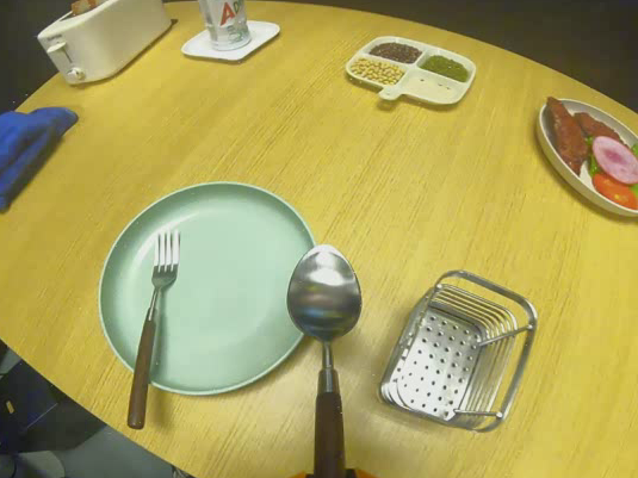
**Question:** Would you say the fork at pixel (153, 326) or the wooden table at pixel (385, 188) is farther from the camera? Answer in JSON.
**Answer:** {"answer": "wooden table"}

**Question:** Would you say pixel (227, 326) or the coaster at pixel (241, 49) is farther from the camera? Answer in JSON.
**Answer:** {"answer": "coaster at pixel (241, 49)"}

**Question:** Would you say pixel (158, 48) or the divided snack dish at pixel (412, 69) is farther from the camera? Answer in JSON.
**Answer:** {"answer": "pixel (158, 48)"}

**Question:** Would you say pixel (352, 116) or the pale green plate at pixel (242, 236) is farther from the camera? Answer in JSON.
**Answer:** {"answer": "pixel (352, 116)"}

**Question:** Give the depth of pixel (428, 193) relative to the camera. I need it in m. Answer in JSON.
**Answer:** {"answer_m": 0.392}

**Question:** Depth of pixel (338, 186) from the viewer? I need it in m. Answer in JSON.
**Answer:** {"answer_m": 0.398}

